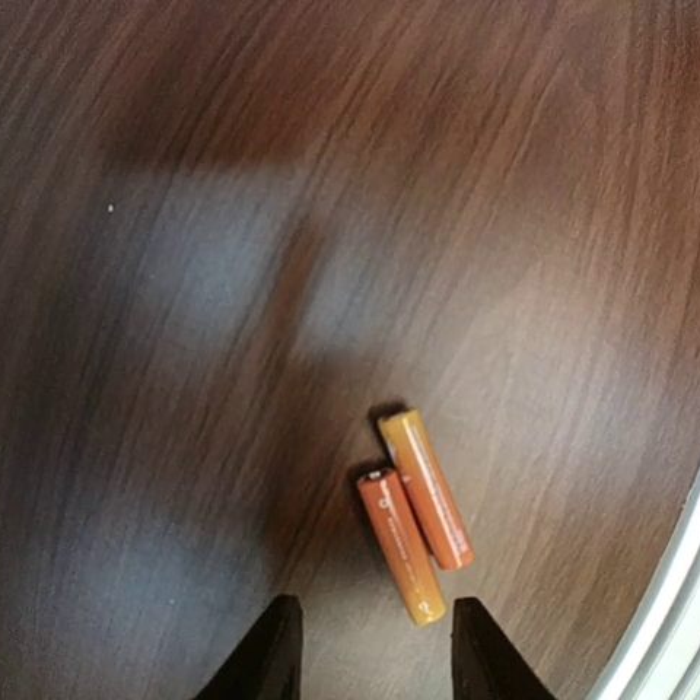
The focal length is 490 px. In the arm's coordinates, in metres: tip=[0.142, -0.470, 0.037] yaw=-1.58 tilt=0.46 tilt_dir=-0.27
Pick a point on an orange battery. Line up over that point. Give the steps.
Orange battery: pixel (379, 487)
Where the gripper would land: (362, 566)
Error right in the image ≈ 0.004 m
Error up in the image ≈ 0.024 m
Image right, in the arm's axes = (cos(yaw), sin(yaw)) = (cos(-1.58), sin(-1.58)) = (-0.009, -1.000)
Image up, in the arm's axes = (-sin(yaw), cos(yaw)) = (1.000, -0.009)
Move = error right × image right + error up × image up = 0.004 × (-0.009, -1.000) + 0.024 × (1.000, -0.009) = (0.024, -0.004) m
Target = tip + move = (0.142, -0.470) + (0.024, -0.004) = (0.166, -0.474) m
Length of the move = √(0.024² + (-0.004)²) = 0.024 m
Already lined up (within 0.02 m)? 0.024 ≥ 0.02, so no
